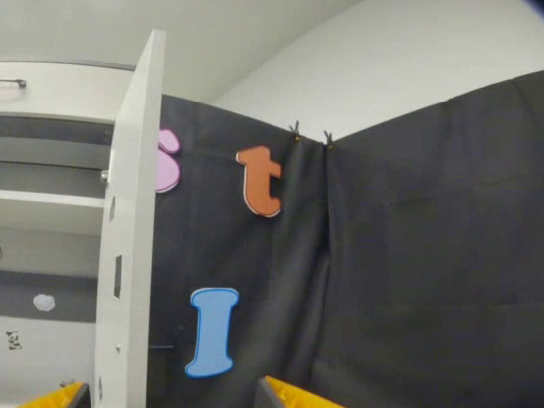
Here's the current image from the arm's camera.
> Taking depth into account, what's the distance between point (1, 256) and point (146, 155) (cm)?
57.3
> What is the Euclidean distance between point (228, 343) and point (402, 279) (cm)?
57.8
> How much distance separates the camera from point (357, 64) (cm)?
136.4
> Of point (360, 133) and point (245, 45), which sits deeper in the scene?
point (245, 45)
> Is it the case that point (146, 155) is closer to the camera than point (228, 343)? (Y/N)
Y
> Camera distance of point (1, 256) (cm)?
50.7
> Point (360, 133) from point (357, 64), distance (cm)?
49.4
